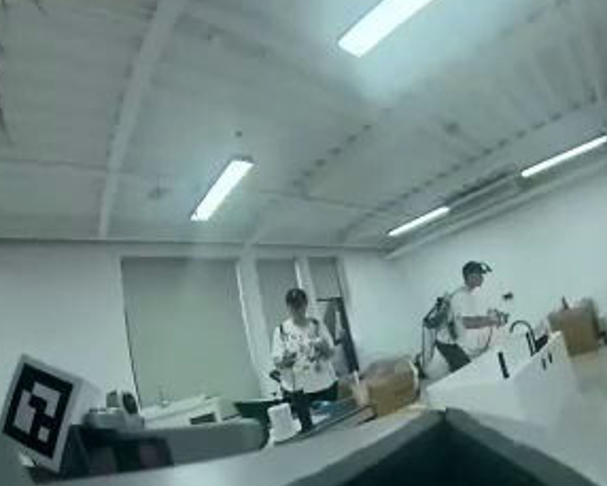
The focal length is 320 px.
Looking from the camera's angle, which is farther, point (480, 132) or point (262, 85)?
point (480, 132)

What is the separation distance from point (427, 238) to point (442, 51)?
3303 mm

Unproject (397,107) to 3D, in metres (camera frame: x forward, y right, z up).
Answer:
(2.559, 0.734, 1.177)

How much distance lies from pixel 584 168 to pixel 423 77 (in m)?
2.910

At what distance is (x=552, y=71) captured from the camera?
199.5 centimetres

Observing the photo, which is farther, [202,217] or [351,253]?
[351,253]

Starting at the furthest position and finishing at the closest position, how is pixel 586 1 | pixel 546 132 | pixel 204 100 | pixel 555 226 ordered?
pixel 555 226
pixel 546 132
pixel 204 100
pixel 586 1

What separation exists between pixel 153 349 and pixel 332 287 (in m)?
2.641

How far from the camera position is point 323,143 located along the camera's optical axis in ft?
9.846

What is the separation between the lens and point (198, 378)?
12.933 feet

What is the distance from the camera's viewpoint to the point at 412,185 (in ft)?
13.183

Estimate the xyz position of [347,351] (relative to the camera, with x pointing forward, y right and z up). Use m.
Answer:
(4.975, 0.614, -1.712)

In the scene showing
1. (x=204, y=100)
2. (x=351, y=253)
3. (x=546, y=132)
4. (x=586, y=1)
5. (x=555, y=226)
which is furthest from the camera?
(x=351, y=253)

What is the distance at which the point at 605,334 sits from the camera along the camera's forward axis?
2725 millimetres

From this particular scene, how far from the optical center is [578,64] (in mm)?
1862

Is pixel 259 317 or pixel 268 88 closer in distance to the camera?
pixel 268 88

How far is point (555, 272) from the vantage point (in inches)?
138.37

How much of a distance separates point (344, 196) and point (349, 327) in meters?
2.138

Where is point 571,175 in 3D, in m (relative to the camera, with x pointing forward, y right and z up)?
(3.219, 3.508, 1.012)

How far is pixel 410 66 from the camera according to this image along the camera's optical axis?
2138 mm

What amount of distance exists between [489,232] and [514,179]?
1.015 metres

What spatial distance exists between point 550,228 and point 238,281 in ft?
14.857

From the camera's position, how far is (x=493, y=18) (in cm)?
164.5
